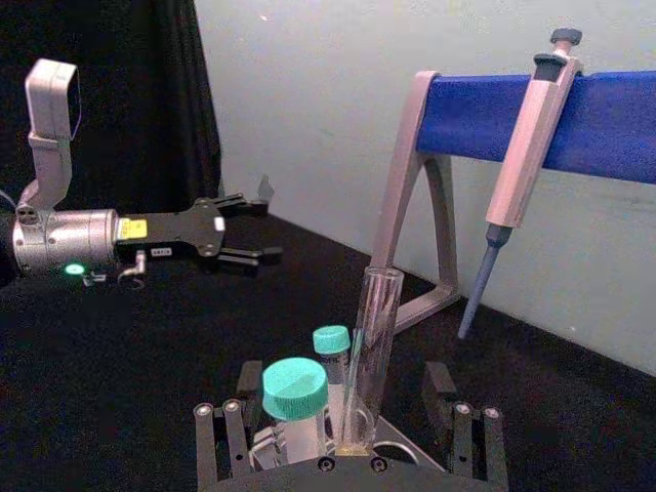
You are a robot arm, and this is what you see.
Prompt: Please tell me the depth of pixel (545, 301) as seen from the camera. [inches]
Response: 17.7 inches.

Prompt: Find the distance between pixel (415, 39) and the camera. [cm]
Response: 49.1 centimetres.

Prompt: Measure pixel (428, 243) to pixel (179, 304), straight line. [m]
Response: 0.345 metres.

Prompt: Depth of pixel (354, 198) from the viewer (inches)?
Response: 26.0 inches.

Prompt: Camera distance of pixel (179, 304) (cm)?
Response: 52.2 centimetres.

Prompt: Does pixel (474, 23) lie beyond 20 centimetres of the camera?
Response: Yes.

